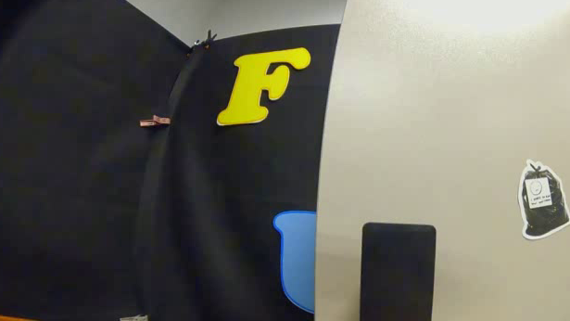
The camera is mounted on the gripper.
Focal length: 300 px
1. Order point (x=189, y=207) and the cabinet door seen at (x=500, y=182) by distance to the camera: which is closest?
the cabinet door seen at (x=500, y=182)
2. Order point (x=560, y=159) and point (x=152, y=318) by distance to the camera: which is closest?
point (x=560, y=159)
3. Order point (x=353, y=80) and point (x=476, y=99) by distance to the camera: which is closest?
point (x=476, y=99)
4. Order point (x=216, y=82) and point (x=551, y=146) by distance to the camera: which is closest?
point (x=551, y=146)
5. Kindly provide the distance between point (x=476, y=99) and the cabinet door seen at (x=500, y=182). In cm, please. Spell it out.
six centimetres
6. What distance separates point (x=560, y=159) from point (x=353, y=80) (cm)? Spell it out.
fifteen centimetres
